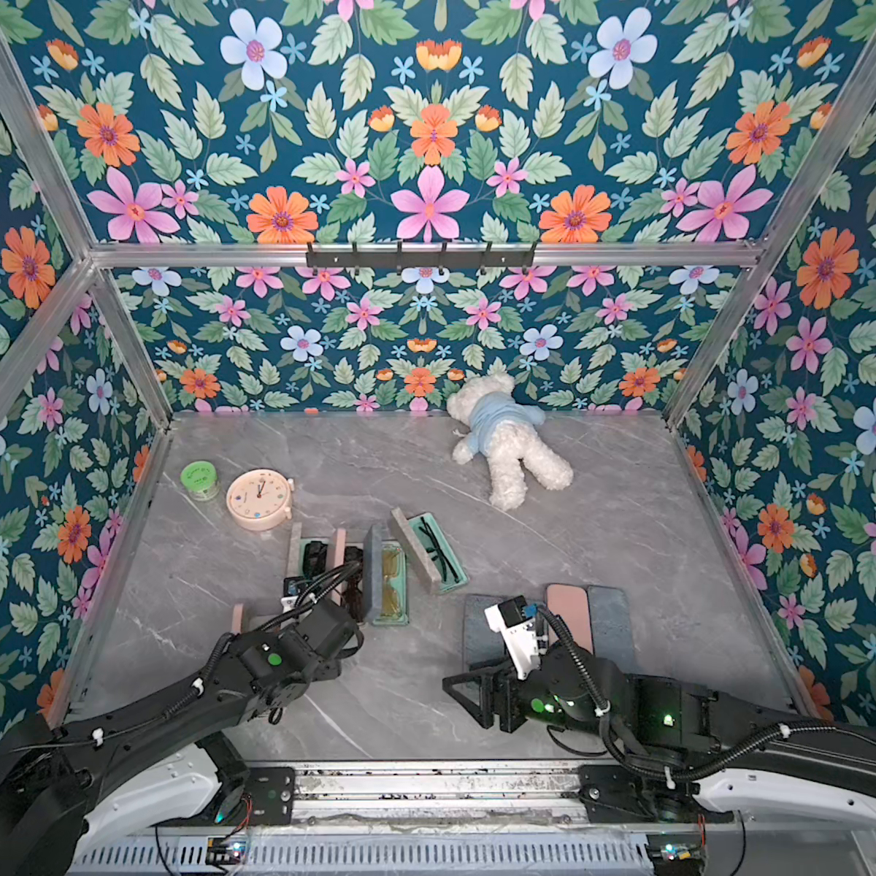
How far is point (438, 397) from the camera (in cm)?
122.5
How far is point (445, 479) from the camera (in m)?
1.11
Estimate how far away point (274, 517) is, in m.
1.02
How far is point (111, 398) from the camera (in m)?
1.07
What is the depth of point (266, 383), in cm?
120.1
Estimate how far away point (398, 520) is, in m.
0.95
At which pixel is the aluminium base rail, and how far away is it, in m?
(327, 797), 0.761 m
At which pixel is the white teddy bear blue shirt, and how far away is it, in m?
(496, 422), 1.083 m
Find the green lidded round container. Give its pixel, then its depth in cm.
(199, 478), 105.1 cm
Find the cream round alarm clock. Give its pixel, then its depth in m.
(258, 498), 1.047 m
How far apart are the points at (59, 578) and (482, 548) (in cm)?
74.5
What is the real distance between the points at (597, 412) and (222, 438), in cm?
87.2
